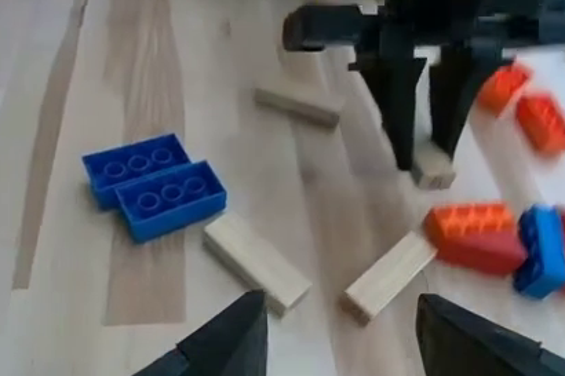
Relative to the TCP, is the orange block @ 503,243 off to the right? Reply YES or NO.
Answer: YES
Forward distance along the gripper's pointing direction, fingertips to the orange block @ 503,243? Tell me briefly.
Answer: Close to 19.7 cm.
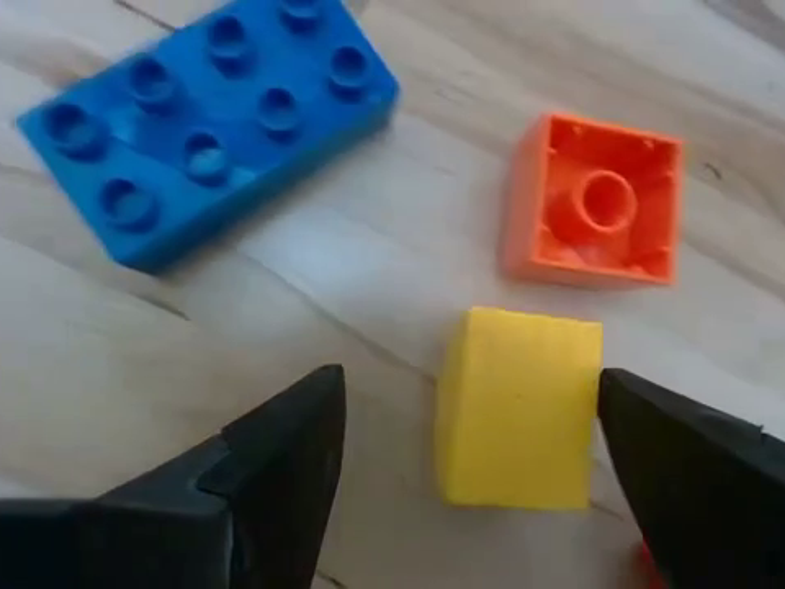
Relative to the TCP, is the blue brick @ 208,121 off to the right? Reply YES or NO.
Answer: NO
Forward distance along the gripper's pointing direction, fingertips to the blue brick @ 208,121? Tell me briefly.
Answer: Close to 0.9 cm.
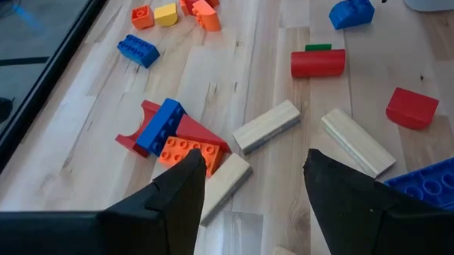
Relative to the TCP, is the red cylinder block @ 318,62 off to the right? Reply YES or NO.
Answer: YES
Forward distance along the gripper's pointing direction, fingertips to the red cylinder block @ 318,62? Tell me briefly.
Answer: Close to 19.9 cm.
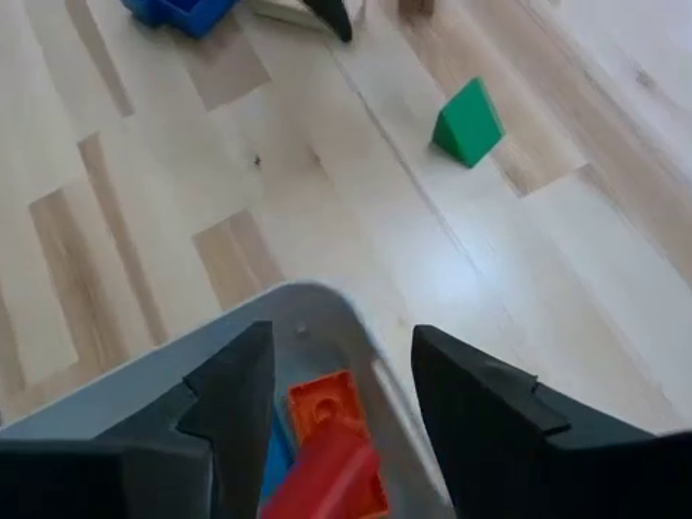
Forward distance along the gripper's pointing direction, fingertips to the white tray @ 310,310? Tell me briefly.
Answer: Close to 8.5 cm.
